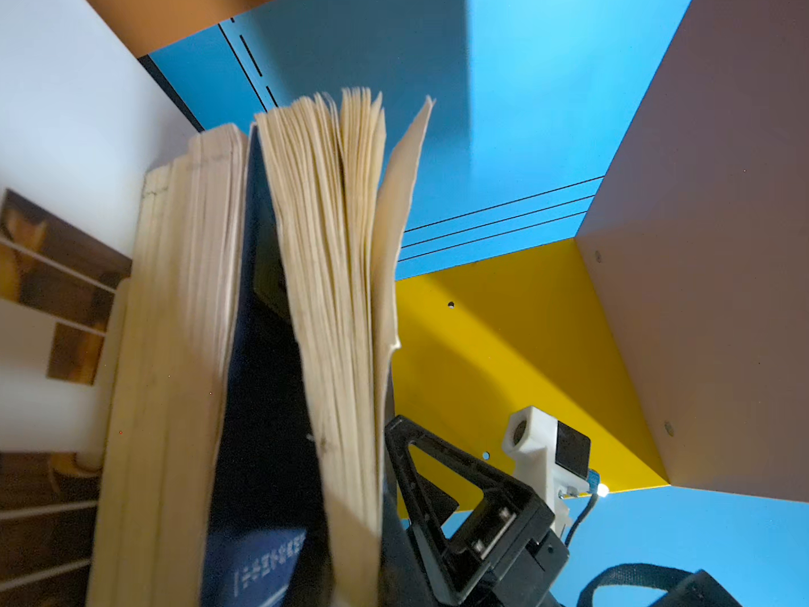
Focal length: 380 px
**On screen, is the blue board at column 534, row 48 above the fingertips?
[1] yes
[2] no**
1

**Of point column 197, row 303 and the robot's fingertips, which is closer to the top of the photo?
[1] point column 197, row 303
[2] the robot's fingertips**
1

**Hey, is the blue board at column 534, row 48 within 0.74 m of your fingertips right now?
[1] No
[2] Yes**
2

